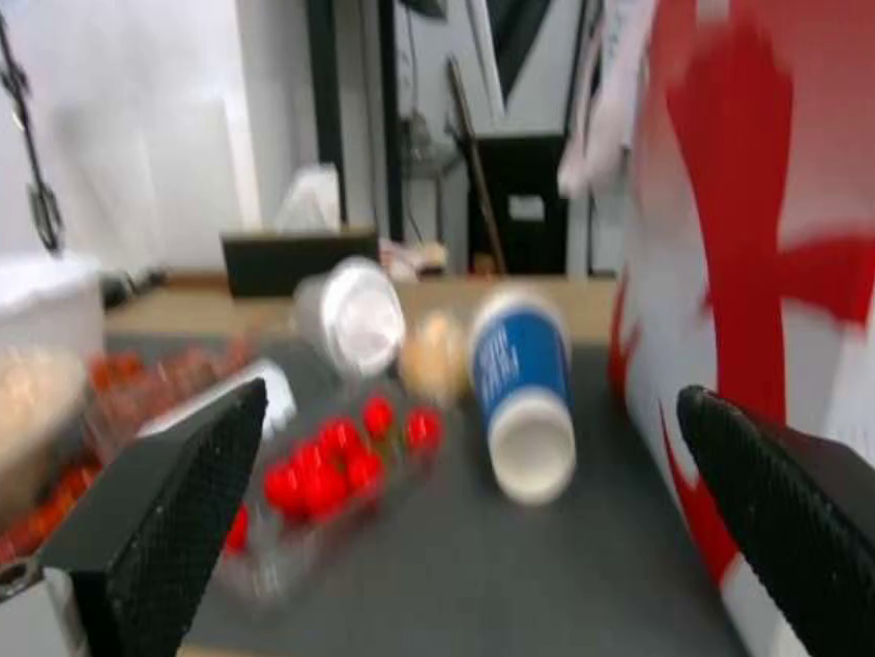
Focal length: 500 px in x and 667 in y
The z-distance from the camera to the blue-and-white paper cup is 0.38 metres.
Of the bag at (773, 281) and the white lid at (530, 431), the one farther from the camera is the white lid.
Measured across, the white lid at (530, 431) comes to 0.06 metres.
The blue-and-white paper cup is roughly 0.07 metres across.
